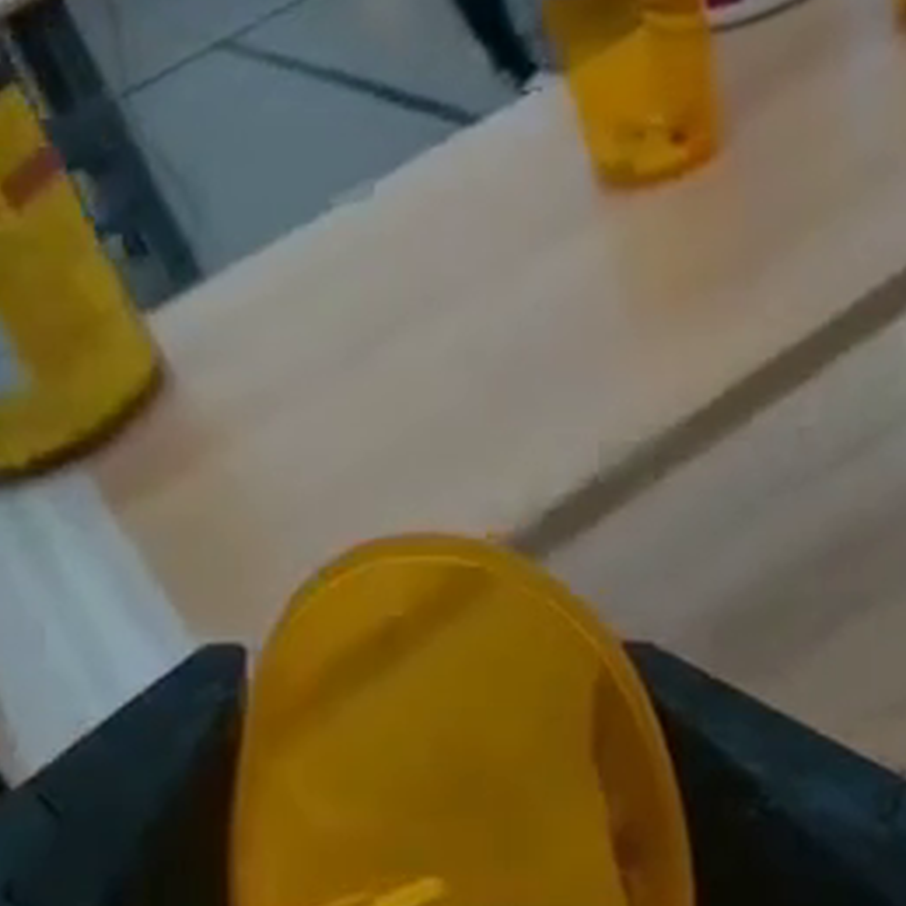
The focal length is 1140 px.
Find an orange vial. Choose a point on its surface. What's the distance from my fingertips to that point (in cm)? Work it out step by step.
Where the fingertips would meet: pixel (430, 707), depth ≈ 11.0 cm
Orange vial: pixel (449, 830), depth ≈ 9.2 cm
Ahead = object depth − fingertip depth = 9.2 − 11.0 = -1.8 cm
Right of the fingertips ≈ 0.0 cm
Down from the fingertips ≈ 0.7 cm
Straight-line distance = √(ahead² + right² + down²) = √((-1.8)² + 0.0² + 0.7²) = 1.9 cm
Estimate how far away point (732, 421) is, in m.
0.24
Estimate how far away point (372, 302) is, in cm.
33.1
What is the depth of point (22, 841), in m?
0.07
